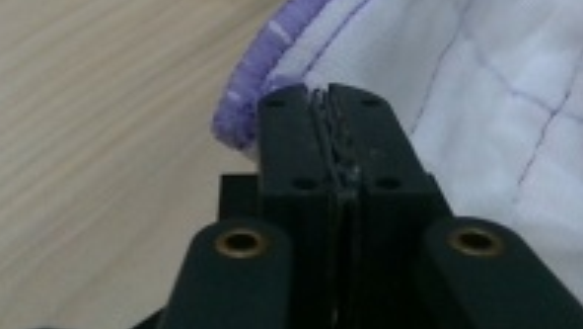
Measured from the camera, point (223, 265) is 0.069 metres away.
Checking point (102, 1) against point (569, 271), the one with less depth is point (569, 271).
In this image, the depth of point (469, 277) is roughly 0.067 metres.
